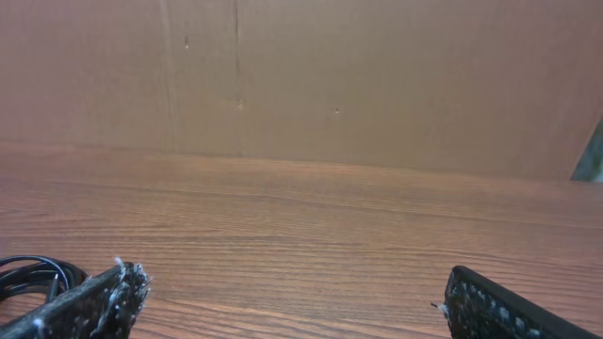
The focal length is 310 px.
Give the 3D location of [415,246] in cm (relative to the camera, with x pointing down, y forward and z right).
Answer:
(10.5, 40.9, 15.7)

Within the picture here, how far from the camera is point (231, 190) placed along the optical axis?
527mm

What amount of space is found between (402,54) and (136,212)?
1.691 ft

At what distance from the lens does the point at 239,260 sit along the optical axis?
37.3 centimetres

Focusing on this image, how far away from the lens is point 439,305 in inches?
12.66

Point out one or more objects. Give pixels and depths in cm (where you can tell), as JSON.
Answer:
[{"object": "cable", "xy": [28, 275]}, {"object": "brown cardboard wall", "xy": [377, 75], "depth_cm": 56.4}]

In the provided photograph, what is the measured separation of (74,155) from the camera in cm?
63.6

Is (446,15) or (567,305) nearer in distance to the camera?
(567,305)

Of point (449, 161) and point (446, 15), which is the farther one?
point (449, 161)

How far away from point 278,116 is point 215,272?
35.2 cm

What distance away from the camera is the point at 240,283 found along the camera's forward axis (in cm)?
33.9

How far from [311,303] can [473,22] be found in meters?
0.514

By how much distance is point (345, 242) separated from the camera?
16.16 inches

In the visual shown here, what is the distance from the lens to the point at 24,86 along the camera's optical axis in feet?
2.125

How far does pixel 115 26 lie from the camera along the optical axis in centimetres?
57.7

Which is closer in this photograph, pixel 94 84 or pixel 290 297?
pixel 290 297

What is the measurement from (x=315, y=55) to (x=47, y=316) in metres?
0.559

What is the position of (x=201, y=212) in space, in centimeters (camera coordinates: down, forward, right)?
(6.7, 46.4, -14.8)
